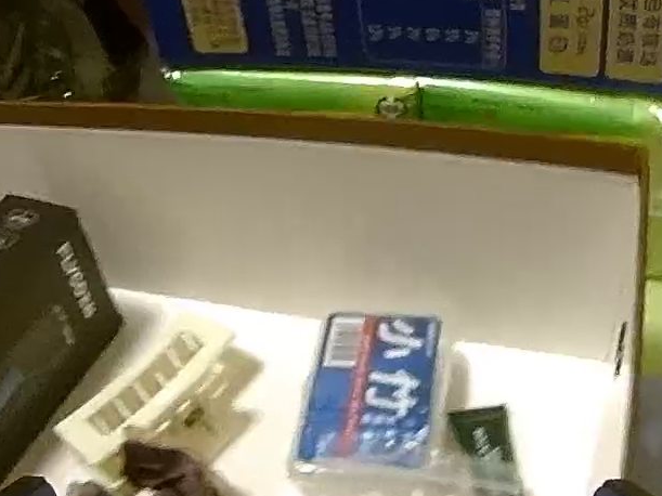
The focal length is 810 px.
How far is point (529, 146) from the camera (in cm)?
27.9
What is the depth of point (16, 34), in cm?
37.3
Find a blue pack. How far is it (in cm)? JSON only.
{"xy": [377, 365], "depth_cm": 32.2}
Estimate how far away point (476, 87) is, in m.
0.34
